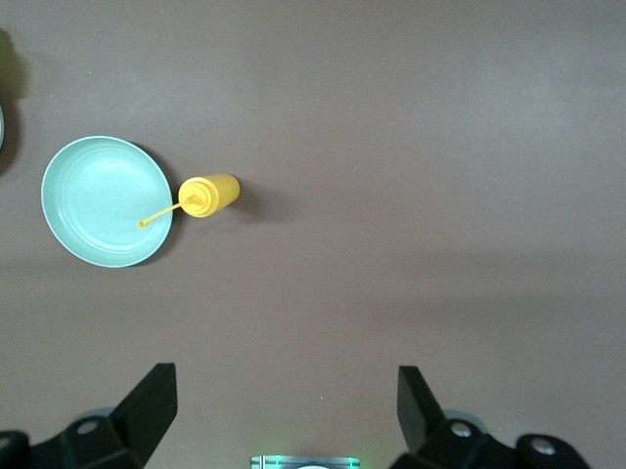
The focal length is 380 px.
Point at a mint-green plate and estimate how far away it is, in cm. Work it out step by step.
Position in the image: (106, 200)
Edge pixels: (41, 201), (172, 201)
Apparent size = 172 - 41 = 131 px
True size: about 19.8 cm
Depth = focal length * true size / apparent size = 380 * 19.8 / 131 = 57.4 cm
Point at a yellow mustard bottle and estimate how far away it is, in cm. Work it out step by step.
Position in the image: (210, 193)
Edge pixels: (184, 182), (190, 214)
Apparent size = sqrt((190 - 184)^2 + (214 - 182)^2) = 33 px
True size: about 3.9 cm
Depth = focal length * true size / apparent size = 380 * 3.9 / 33 = 44.9 cm
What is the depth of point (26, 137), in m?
0.571
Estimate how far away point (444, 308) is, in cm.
61.5
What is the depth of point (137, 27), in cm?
53.7
